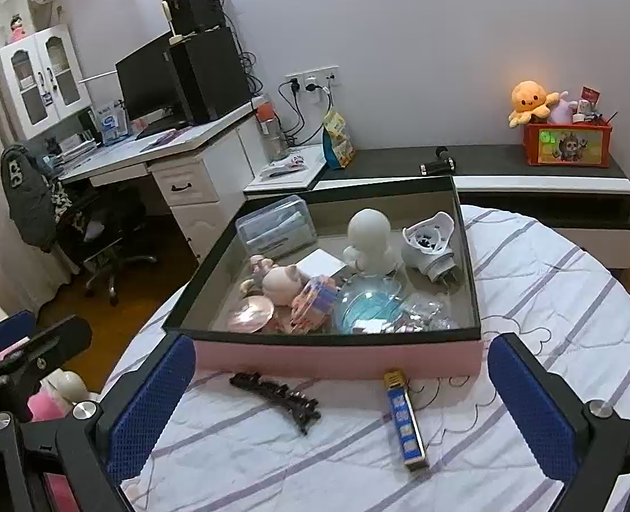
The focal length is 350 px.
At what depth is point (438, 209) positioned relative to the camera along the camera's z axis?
0.406 metres

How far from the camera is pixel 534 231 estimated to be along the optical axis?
0.346 m

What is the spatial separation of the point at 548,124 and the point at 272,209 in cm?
102.4

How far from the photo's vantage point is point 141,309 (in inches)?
65.93

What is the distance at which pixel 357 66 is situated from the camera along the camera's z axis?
126.0cm

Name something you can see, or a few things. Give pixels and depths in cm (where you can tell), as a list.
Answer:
- blue-tinted clear dome (366, 306)
- black toothed hair clip (278, 397): 27.7 cm
- white round-headed figurine (371, 239): 32.8 cm
- blue-and-yellow harmonica (406, 418): 22.2 cm
- clear lidded plastic case (276, 226)

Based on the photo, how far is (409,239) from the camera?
13.05 inches

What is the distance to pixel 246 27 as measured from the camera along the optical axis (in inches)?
51.24

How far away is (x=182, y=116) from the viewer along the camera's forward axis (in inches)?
59.33

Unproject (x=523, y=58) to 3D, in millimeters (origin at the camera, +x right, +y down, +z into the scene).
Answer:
(761, -723, 976)

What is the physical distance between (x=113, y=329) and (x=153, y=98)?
1203mm

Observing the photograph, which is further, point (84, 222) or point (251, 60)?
point (84, 222)

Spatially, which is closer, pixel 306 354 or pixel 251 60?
pixel 306 354

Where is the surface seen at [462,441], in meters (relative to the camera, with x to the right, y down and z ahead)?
(0.101, 0.132, 0.207)

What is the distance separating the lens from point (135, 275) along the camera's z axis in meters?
1.944

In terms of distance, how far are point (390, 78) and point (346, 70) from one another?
18.7cm

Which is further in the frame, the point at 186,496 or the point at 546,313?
the point at 546,313

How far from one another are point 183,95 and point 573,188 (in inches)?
57.61
